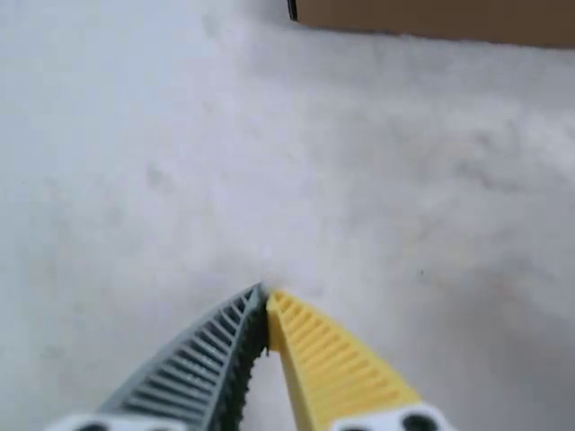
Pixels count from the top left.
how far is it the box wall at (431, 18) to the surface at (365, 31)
30 mm
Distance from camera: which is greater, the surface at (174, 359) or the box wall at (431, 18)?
the box wall at (431, 18)
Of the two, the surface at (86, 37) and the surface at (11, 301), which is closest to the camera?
the surface at (11, 301)
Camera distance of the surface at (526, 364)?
137 mm
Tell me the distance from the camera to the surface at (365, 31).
191 mm
